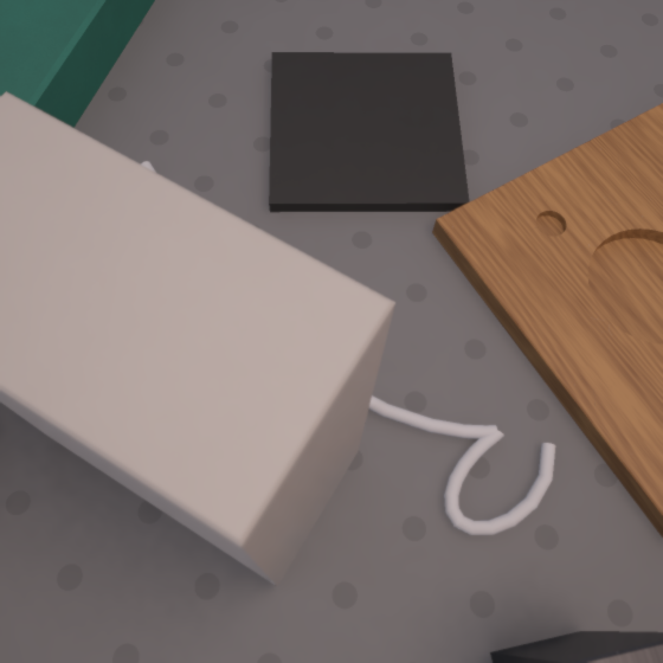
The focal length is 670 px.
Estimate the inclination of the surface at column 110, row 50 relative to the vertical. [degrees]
0 deg
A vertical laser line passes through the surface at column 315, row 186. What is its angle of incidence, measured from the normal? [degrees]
0 deg
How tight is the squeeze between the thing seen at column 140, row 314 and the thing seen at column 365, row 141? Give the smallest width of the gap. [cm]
7 centimeters
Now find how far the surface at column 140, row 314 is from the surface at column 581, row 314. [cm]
19 centimeters
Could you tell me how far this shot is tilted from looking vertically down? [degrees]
24 deg
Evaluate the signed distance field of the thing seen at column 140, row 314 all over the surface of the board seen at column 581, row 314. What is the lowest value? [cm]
8 centimeters
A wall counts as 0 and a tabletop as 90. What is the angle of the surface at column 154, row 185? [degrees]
90 deg
